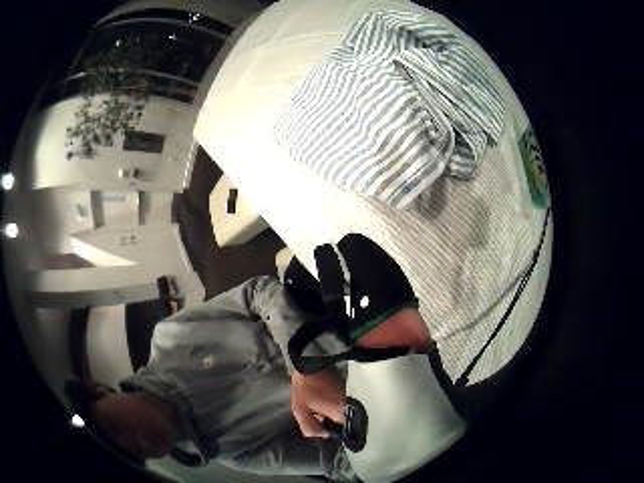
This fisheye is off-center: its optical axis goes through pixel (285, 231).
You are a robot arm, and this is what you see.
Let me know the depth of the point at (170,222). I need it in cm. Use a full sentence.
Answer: From where the picture was taken, the point at (170,222) is about 284.3 cm away.
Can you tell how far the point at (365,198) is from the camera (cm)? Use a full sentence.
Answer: The depth of the point at (365,198) is 16.3 cm.
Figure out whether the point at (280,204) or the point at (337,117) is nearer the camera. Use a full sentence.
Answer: Of the point at (280,204) and the point at (337,117), the one nearer the lens is the point at (337,117).
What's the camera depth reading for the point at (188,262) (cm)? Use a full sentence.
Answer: The point at (188,262) has a depth from the camera of 236.8 cm.
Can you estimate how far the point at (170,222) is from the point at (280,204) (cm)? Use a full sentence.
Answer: The estimated distance from the point at (170,222) to the point at (280,204) is 357.8 cm.
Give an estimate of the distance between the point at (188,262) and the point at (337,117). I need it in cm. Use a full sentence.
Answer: The actual distance between the point at (188,262) and the point at (337,117) is close to 289.4 cm.
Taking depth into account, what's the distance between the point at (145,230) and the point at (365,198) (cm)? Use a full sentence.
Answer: The distance separating the point at (145,230) and the point at (365,198) is roughly 356.8 cm.
